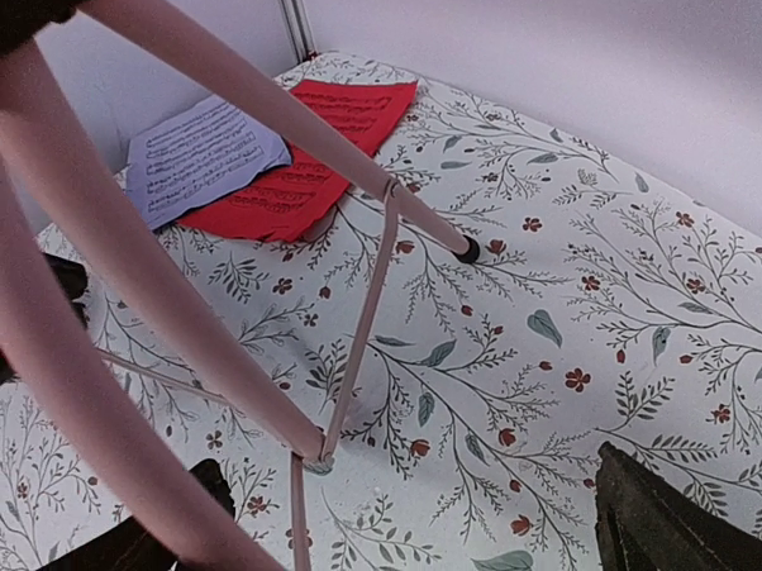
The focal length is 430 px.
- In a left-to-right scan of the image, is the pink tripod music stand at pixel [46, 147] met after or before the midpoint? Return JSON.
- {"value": "before"}
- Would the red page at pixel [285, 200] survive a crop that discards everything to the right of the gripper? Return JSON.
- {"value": "yes"}
